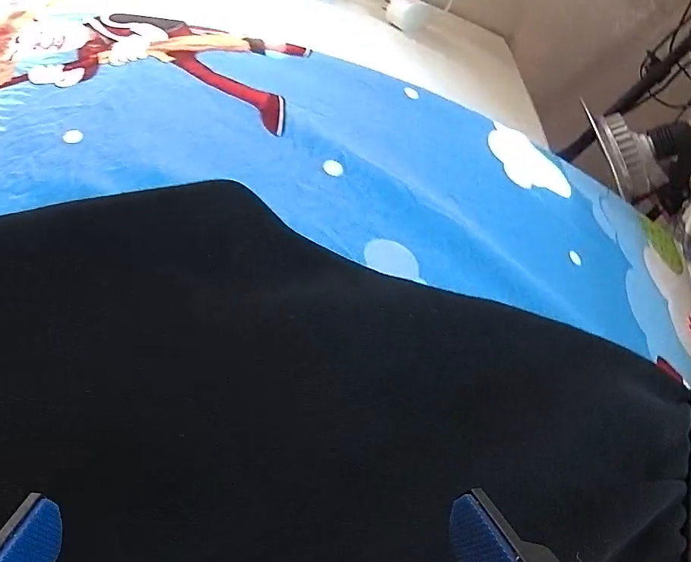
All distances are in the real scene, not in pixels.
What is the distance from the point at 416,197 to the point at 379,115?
88 mm

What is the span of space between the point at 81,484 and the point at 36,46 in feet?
1.194

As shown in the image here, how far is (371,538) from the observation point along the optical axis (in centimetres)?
16.7

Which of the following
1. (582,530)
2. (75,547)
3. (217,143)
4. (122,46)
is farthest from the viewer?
(122,46)

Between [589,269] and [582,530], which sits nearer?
[582,530]

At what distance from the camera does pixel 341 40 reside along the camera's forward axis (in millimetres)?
486

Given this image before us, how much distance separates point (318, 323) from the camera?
0.671 ft

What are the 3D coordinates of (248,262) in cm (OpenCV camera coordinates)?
(-4.4, -0.9, 20.9)

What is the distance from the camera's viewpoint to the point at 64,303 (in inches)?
6.94

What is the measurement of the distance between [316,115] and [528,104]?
1.210 feet

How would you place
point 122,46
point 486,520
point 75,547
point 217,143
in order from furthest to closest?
point 122,46, point 217,143, point 75,547, point 486,520

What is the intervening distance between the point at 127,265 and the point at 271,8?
1.439ft

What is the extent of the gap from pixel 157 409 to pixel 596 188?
0.461 meters

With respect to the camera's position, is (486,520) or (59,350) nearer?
(486,520)

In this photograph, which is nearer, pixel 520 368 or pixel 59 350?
pixel 59 350

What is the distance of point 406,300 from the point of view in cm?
22.4

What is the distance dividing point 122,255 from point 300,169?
13.7cm

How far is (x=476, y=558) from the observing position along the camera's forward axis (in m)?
0.093

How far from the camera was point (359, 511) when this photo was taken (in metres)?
0.171

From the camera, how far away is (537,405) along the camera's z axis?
21.7 cm

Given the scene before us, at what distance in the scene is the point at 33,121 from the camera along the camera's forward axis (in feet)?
0.836

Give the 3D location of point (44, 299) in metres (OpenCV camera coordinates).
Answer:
(-0.130, 0.004, 0.174)

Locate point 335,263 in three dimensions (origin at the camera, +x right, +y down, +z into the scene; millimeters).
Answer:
(-5, -8, 228)
